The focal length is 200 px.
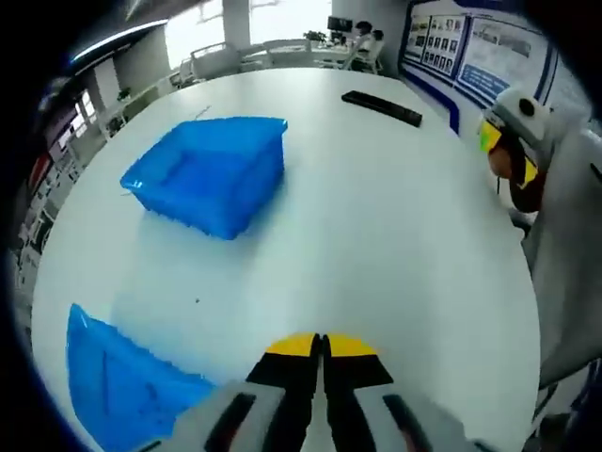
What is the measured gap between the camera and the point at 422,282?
0.476ft

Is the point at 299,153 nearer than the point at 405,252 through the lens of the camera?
No

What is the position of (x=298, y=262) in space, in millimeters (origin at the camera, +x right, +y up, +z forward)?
(-13, -13, 151)

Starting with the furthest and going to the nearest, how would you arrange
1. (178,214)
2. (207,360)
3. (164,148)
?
1. (164,148)
2. (178,214)
3. (207,360)

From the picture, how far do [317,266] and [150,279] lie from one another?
0.156 meters

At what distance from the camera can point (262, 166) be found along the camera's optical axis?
15.4cm

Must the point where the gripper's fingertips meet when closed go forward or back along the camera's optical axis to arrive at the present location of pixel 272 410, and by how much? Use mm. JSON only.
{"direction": "back", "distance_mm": 79}

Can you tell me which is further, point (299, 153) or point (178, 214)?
point (299, 153)

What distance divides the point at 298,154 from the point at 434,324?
224mm

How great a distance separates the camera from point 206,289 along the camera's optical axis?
136 millimetres

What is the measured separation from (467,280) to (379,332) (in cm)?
10.6

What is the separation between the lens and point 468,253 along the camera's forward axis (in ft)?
0.524

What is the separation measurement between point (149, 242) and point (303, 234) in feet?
0.543

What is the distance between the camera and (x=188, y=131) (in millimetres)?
192

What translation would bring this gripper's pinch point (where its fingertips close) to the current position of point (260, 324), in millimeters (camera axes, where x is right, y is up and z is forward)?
(-36, -5, 2)

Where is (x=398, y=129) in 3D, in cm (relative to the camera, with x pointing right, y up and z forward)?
(14.1, 19.6, 27.5)

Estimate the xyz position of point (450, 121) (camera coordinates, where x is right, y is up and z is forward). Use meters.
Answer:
(1.640, 1.495, 1.643)

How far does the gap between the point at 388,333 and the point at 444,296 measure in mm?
63

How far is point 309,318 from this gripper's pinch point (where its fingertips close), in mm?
6

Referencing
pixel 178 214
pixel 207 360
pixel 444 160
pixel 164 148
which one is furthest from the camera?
pixel 444 160

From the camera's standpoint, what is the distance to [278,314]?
5.14 inches

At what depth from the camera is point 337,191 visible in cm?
18.9

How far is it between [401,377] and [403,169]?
0.222 meters

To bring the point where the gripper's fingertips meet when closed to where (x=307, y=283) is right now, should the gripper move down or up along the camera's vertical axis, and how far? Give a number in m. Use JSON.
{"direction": "up", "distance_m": 0.022}

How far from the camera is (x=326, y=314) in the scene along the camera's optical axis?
132 mm

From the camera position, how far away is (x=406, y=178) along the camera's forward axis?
0.207 m

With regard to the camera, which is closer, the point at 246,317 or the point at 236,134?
the point at 246,317
